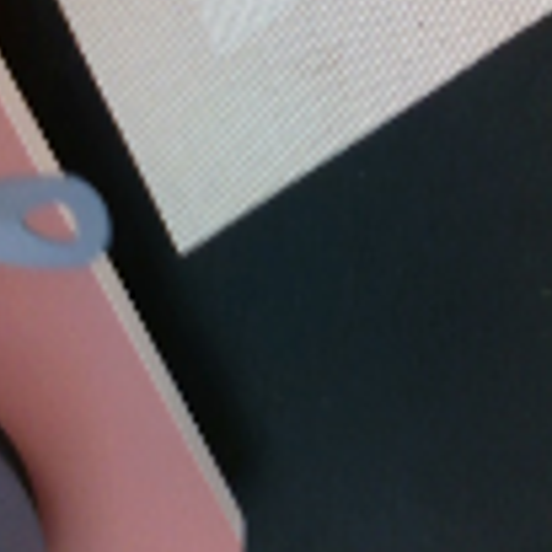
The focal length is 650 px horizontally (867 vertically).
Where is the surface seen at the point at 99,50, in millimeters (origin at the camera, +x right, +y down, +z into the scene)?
(-59, -56, 218)

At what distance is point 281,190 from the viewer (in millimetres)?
238

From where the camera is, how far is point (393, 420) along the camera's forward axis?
0.28 metres

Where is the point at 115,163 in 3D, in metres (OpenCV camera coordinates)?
(-0.058, -0.030, 0.234)

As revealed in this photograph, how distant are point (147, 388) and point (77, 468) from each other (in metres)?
0.04

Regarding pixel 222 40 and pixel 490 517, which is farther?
pixel 490 517

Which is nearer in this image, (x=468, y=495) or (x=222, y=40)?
(x=222, y=40)

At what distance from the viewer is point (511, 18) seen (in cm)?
21.6

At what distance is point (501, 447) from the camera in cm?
28.7

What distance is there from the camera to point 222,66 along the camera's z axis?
0.22 meters

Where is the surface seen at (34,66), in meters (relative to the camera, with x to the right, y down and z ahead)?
(-0.081, -0.053, 0.221)

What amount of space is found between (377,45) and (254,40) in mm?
41

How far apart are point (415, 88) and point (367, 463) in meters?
0.13

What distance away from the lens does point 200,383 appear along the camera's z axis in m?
0.27

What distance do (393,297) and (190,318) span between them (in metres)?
0.08

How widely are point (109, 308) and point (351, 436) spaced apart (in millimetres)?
120

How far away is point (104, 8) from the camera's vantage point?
0.21m

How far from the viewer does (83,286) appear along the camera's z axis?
21.0 cm

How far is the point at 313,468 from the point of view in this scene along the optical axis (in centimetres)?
29.1

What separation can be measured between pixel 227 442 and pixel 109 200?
0.10 meters
